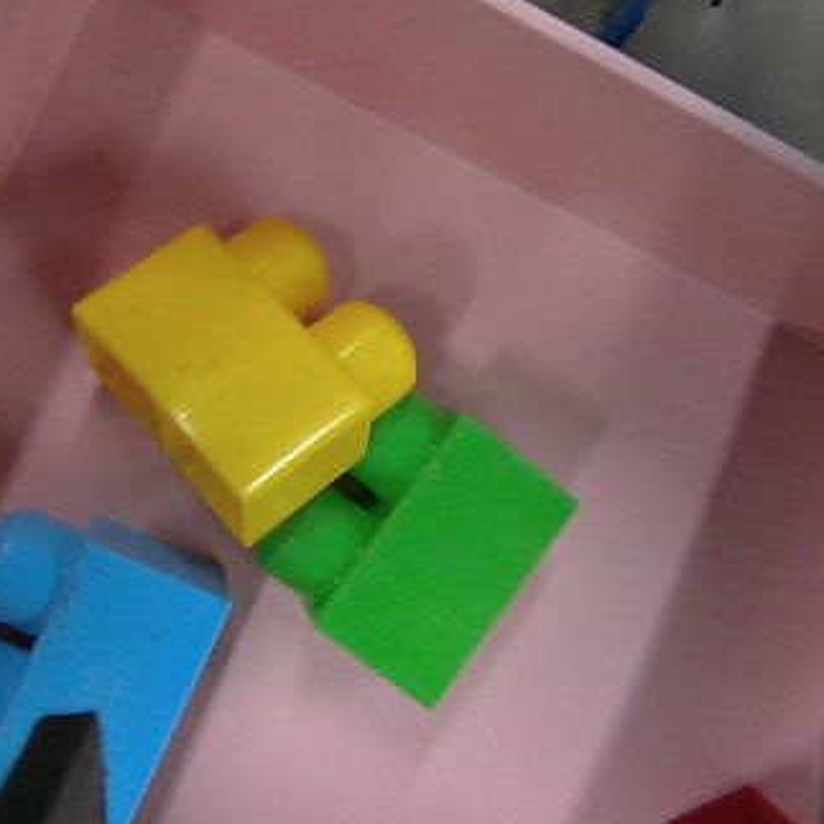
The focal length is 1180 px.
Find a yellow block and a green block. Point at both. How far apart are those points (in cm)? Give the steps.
Yellow block: pixel (264, 401), depth: about 27.3 cm
Green block: pixel (412, 572), depth: about 29.5 cm
Difference across the image: about 5.6 cm
Depth difference = 29.5 - 27.3 = 2.2 cm
Distance = sqrt(difference across the image^2 + depth difference^2) = sqrt(5.6^2 + 2.2^2) = 6.0 cm
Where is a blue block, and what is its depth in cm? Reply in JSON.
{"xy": [123, 616], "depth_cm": 28.5}
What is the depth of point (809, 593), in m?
0.356
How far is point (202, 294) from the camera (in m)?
0.284
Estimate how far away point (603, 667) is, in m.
0.343
